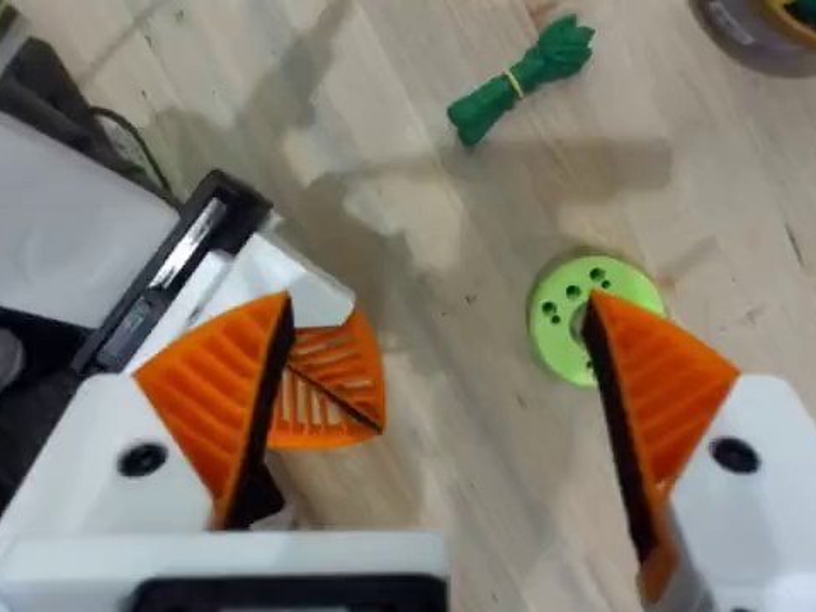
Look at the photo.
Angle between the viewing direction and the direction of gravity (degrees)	14
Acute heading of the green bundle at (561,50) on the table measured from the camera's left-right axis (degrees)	39
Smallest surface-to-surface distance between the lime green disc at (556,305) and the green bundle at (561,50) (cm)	9.7
